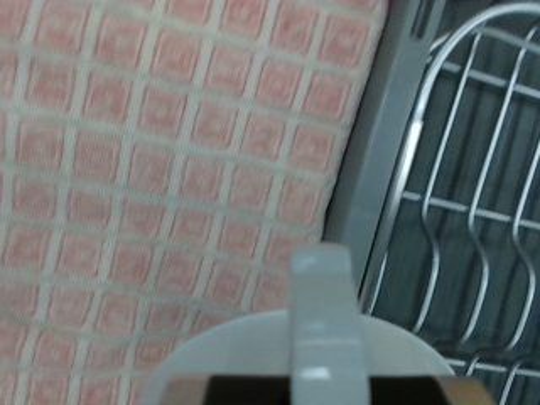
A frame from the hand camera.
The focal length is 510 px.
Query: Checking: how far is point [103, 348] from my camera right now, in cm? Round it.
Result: About 23cm.
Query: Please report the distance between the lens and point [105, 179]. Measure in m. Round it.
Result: Close to 0.22m.
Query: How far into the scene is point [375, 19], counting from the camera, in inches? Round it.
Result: It's roughly 9in from the lens.
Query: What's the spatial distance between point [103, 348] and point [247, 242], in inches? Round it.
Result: It's about 3in.
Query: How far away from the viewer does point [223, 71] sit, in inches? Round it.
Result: I'd estimate 9in.
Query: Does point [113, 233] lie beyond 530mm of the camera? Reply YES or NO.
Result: NO
